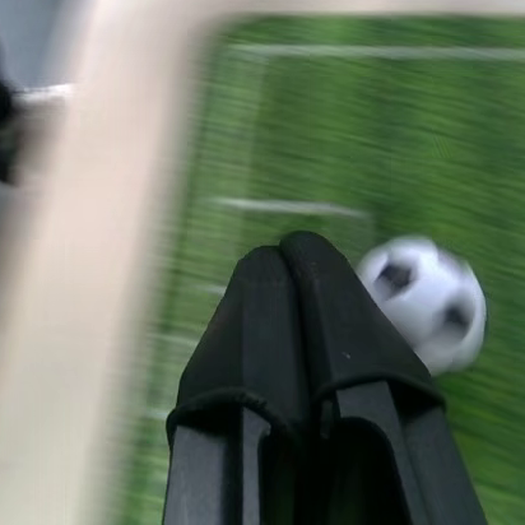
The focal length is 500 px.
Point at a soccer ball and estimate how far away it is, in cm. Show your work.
Position in the image: (426, 289)
Edge pixels: (389, 243), (477, 353)
Size in the image = sqrt((477 - 389)^2 + (353 - 243)^2) = 141 px
Physical size ≈ 2.8 cm
Depth = focal length * physical size / size in the image = 500 * 2.8 / 141 = 9.9 cm
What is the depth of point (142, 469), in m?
0.10
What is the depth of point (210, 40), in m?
0.14
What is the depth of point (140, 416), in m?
0.11
